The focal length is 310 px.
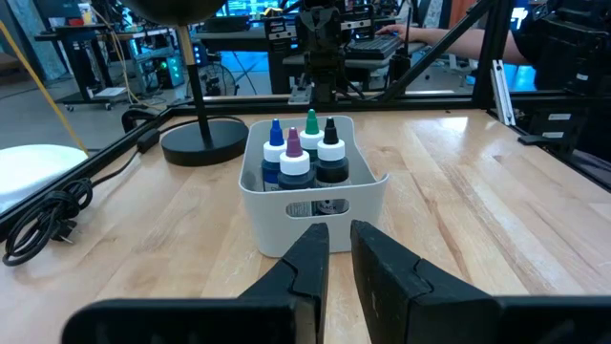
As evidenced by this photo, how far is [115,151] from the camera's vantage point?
1.744 ft

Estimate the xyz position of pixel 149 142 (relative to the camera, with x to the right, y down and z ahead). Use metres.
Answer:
(-0.289, -0.059, 0.560)

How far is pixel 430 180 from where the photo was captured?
0.432 m

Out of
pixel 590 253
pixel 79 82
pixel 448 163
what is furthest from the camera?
pixel 79 82

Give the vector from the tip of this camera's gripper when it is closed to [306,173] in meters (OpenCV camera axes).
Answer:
(-0.011, -0.021, 0.178)

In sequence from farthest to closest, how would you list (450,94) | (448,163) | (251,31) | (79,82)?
(79,82) > (251,31) > (450,94) > (448,163)

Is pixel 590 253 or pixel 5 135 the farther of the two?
pixel 5 135

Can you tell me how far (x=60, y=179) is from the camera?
0.430 meters

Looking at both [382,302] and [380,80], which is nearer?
[382,302]

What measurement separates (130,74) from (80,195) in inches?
156.40

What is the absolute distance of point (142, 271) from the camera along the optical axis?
0.301 meters

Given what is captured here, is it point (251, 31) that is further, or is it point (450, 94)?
point (251, 31)

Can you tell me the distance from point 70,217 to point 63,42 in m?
4.001

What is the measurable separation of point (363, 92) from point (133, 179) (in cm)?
55.6

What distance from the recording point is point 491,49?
2.120ft

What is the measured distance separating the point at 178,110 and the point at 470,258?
66.9cm

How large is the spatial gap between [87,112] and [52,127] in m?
0.490

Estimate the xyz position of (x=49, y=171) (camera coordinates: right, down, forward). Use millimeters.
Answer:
(-861, -12, 1017)

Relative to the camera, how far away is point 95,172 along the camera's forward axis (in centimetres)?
48.4

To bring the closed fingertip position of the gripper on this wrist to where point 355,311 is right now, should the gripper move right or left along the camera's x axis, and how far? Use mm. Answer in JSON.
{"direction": "right", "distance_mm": 29}

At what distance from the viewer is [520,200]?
14.97 inches

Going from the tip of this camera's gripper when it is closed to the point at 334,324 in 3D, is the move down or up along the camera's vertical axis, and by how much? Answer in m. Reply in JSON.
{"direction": "down", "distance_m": 0.099}

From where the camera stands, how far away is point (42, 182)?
965mm

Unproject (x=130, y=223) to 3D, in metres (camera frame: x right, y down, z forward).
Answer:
(-0.215, 0.058, 0.371)

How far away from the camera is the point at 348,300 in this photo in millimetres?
263

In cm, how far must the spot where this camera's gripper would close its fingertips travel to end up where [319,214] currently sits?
18.9

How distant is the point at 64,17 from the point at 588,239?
445.5 centimetres
